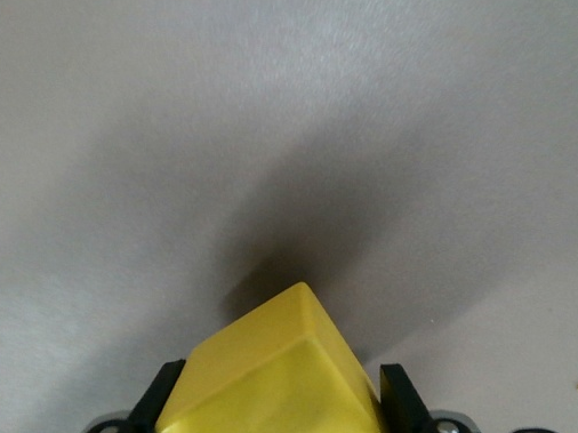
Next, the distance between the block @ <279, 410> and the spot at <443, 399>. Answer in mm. 93 mm
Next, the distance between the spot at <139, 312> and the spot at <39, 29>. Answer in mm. 105 mm
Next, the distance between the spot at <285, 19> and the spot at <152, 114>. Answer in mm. 57 mm
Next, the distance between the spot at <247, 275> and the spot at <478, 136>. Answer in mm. 100 mm
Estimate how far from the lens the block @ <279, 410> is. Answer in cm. 12 cm
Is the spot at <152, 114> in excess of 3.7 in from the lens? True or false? true
